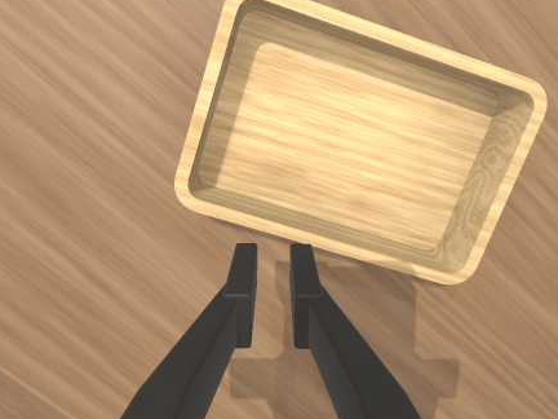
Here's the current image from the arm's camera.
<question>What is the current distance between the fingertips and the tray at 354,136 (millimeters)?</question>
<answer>82</answer>
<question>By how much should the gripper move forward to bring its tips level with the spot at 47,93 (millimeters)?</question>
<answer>57</answer>
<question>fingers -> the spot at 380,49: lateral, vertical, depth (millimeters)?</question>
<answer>right: 50, up: 82, forward: 51</answer>
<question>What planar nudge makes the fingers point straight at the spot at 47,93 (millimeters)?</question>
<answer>left: 111, up: 62</answer>
